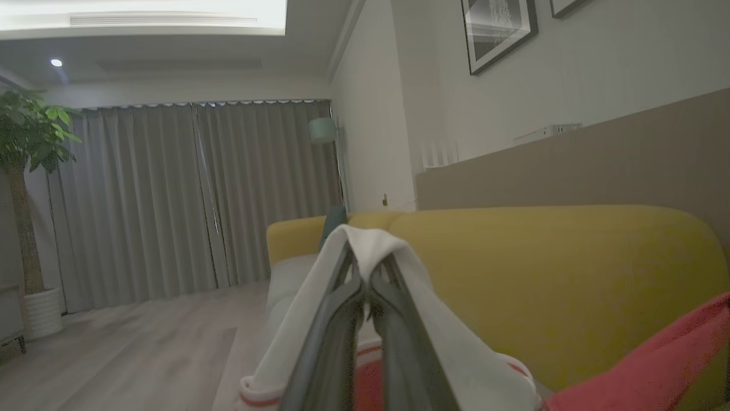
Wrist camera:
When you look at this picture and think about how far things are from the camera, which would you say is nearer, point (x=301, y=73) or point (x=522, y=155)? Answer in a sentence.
Between point (x=301, y=73) and point (x=522, y=155), the one that comes first in depth is point (x=522, y=155).
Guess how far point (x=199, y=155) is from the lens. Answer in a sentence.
The distance from the camera to point (x=199, y=155) is 3.30 m.
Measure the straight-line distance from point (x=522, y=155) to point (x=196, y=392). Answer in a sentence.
The actual distance between point (x=522, y=155) and point (x=196, y=392) is close to 1.68 m.
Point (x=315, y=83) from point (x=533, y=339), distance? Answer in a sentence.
A string stretched from point (x=315, y=83) to point (x=533, y=339) would measure 3.64 m.
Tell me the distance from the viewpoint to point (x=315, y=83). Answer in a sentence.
Point (x=315, y=83) lies at roughly 3.65 m from the camera.
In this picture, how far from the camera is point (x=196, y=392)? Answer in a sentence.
Seen from the camera, point (x=196, y=392) lies at a depth of 1.26 m.
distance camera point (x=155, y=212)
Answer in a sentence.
In this image, the depth of point (x=155, y=212) is roughly 3.15 m.
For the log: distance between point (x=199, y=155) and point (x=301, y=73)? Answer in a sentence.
Point (x=199, y=155) and point (x=301, y=73) are 1.53 m apart.
